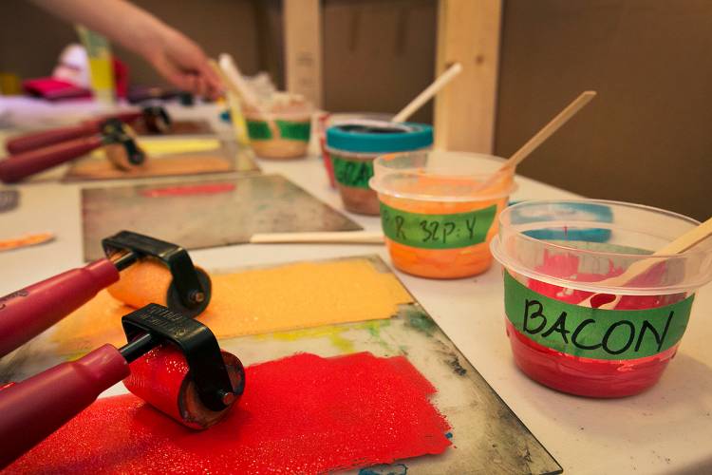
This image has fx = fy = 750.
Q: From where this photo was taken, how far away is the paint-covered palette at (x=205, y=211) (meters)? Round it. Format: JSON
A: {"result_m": 0.75}
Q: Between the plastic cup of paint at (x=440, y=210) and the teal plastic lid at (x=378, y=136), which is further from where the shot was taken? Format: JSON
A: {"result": "teal plastic lid"}
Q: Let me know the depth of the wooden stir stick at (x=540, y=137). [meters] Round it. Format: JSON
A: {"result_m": 0.52}
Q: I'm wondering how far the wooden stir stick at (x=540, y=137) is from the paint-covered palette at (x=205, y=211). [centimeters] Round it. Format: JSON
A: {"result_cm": 36}
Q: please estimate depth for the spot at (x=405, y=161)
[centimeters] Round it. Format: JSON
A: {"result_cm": 65}
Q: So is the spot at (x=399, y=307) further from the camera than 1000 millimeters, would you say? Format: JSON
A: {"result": false}
